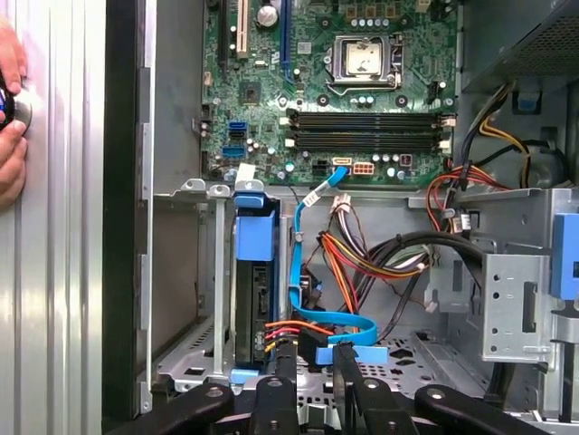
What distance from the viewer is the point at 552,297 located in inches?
7.77

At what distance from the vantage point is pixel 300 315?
0.932 ft

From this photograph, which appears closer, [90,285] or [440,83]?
[440,83]

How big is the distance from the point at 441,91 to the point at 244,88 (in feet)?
0.624

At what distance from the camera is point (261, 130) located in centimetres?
35.5

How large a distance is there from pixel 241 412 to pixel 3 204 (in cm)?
41.2

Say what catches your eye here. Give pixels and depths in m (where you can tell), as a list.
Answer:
- disk (252, 273): 0.220 m
- blue flat cable (348, 336)

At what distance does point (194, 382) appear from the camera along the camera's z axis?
0.717ft

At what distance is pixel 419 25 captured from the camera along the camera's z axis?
0.341 metres

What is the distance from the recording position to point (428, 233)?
0.288m

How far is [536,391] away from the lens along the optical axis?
0.675 ft

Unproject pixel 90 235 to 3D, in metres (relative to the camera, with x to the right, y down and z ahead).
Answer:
(-0.218, 0.015, 0.391)

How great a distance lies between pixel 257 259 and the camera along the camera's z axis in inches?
8.46

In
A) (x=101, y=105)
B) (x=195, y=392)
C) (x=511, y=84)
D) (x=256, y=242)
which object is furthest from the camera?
(x=101, y=105)

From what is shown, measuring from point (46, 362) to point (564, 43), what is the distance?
0.566 meters

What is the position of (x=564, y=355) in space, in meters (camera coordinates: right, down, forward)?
(0.154, 0.075, 0.199)

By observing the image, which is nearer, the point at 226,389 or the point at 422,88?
the point at 226,389

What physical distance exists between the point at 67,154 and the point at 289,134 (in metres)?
0.251
